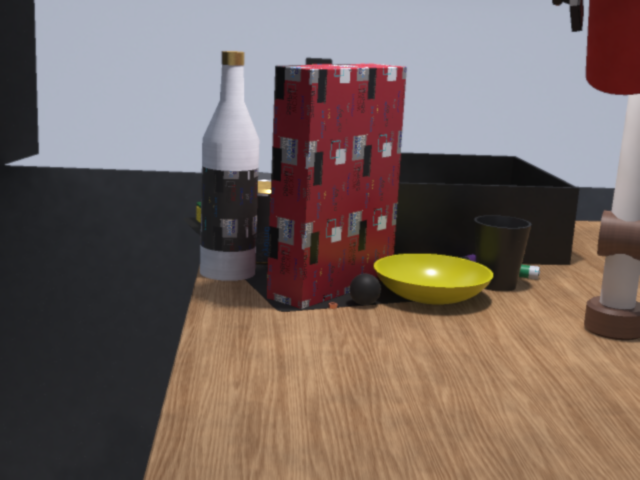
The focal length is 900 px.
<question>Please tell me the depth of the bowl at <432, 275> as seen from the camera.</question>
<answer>123.9 centimeters from the camera.</answer>
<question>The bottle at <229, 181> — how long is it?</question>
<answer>Somewhere around 30.2 centimeters.</answer>
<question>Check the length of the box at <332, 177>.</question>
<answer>Best guess, 29.6 centimeters.</answer>
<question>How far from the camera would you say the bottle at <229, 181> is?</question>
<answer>I'd say 117.8 centimeters.</answer>
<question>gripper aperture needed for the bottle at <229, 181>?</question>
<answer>7.4 centimeters wide.</answer>
